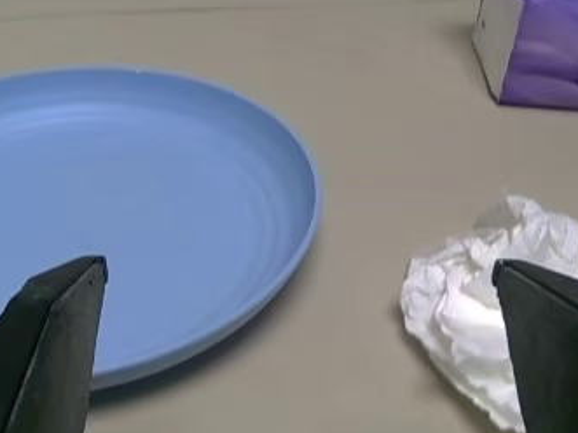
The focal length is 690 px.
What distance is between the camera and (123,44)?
405 millimetres

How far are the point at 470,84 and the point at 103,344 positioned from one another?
0.840 ft

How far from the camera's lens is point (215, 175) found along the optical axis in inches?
10.97

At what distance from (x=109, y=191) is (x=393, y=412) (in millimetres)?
143

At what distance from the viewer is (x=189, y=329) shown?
0.701ft

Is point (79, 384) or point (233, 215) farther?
point (233, 215)

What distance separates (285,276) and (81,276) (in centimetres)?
11.1

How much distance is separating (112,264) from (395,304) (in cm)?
9.9

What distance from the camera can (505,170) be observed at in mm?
309

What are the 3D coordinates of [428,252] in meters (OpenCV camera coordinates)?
(0.051, 0.013, 0.256)

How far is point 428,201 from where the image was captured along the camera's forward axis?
286mm

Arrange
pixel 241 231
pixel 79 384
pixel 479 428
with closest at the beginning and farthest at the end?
1. pixel 79 384
2. pixel 479 428
3. pixel 241 231

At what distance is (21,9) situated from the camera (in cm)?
44.7

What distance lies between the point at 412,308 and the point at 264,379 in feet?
0.181

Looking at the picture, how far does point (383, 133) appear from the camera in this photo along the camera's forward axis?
33.0 cm

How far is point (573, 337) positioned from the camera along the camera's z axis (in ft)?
0.317

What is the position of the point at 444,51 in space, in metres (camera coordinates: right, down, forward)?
(0.091, -0.098, 0.411)

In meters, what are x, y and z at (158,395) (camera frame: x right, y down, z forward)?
(-0.038, 0.052, 0.197)

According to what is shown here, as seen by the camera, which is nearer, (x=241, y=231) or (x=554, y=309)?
(x=554, y=309)

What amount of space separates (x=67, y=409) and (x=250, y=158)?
0.195 meters

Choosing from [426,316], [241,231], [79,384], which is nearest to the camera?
[79,384]

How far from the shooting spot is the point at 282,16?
17.71 inches

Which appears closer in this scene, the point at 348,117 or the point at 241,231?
the point at 241,231
